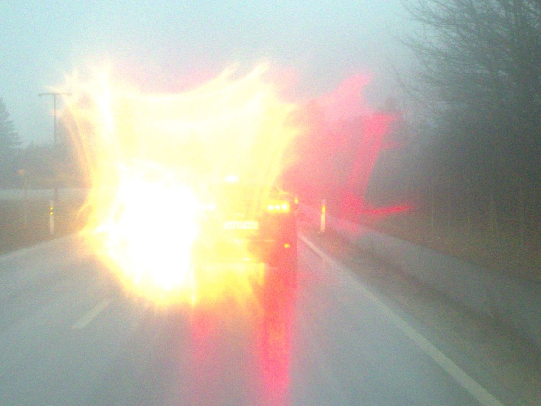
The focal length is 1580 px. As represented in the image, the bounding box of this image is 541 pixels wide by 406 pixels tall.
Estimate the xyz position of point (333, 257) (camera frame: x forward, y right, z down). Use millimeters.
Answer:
(23572, 941, 797)

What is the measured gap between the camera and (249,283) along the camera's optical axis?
23623mm

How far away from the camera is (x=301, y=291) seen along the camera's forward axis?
76.9 feet

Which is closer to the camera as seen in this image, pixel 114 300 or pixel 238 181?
pixel 114 300

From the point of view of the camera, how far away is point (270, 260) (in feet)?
76.9

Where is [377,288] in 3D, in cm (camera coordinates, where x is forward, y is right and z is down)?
(2269, 153, 122)

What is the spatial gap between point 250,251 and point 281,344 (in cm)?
150

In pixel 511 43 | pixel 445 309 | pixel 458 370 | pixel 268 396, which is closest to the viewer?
pixel 458 370

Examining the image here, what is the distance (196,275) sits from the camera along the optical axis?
76.9 feet

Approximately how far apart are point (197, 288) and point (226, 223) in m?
1.06

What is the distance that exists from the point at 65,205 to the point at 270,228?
90.8ft

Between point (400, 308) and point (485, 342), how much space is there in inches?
120

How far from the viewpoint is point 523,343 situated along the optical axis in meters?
14.6

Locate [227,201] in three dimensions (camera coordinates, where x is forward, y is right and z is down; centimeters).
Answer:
(2338, -63, -2)

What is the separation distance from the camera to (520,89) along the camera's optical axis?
1544 inches

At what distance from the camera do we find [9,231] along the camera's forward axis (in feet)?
205

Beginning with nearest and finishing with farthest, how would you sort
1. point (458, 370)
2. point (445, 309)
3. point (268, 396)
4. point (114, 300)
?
1. point (458, 370)
2. point (114, 300)
3. point (445, 309)
4. point (268, 396)

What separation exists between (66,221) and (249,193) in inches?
1087

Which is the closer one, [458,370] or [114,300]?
[458,370]

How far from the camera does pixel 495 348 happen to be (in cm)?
1554

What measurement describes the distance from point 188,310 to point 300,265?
5.90 feet

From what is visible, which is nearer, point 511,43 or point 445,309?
point 445,309

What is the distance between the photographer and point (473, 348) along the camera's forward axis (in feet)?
51.0
